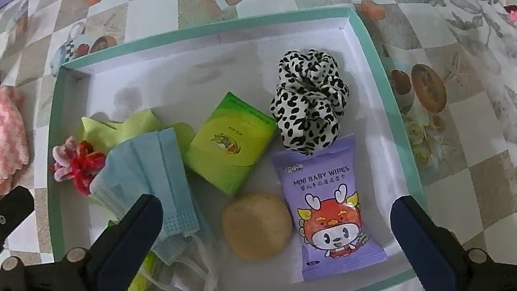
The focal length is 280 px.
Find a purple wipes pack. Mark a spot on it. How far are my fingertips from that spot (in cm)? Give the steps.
Where the fingertips would meet: at (276, 191), depth ≈ 12.9 cm
Purple wipes pack: at (328, 203), depth ≈ 18.4 cm
Ahead = object depth − fingertip depth = 18.4 − 12.9 = 5.5 cm
Right of the fingertips ≈ 3.7 cm
Down from the fingertips ≈ 2.5 cm
Distance = √(ahead² + right² + down²) = √(5.5² + 3.7² + 2.5²) = 7.1 cm
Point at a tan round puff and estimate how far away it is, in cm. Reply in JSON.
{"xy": [256, 226], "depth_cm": 18.3}
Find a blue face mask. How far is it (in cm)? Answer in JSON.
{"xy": [153, 181], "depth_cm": 16.6}
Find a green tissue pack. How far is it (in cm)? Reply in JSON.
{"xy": [229, 145], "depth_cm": 19.1}
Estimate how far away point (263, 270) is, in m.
0.184
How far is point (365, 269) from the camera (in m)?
0.184
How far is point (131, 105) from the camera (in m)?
0.228
